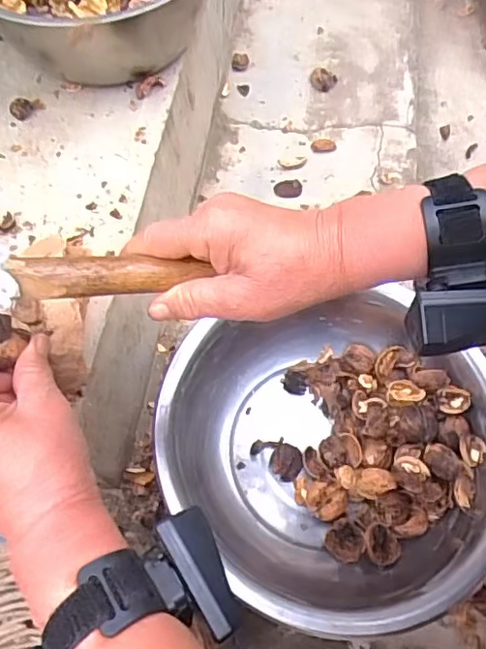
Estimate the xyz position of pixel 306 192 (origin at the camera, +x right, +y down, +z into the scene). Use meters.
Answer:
(0.078, -0.162, 0.700)

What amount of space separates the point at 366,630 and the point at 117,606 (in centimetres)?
21.9

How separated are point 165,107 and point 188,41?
83 millimetres

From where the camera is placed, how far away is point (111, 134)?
550 mm

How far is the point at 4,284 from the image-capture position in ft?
1.046

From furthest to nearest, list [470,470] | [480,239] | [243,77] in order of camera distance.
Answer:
[243,77] > [470,470] > [480,239]

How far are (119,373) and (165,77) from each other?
29.6 centimetres

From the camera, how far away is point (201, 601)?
12.44 inches

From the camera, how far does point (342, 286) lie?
32.9 cm

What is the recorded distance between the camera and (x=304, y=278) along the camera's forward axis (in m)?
0.321

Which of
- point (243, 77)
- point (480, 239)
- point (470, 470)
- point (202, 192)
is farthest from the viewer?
point (243, 77)

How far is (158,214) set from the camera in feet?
1.852

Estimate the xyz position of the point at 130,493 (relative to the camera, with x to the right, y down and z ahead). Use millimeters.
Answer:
(-105, 157, 557)

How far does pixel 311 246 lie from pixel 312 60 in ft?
1.915

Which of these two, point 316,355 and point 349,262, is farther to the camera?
point 316,355

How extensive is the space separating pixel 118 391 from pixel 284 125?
42.5 centimetres

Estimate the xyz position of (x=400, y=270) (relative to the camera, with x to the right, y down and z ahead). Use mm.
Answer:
(88, -30, 320)

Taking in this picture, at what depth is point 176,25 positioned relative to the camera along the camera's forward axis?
53.5 centimetres

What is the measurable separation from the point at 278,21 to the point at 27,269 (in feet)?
2.223

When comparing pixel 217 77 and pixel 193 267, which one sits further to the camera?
pixel 217 77

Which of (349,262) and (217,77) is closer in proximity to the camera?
(349,262)

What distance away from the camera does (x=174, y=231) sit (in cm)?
33.0

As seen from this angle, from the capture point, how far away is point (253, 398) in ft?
1.912
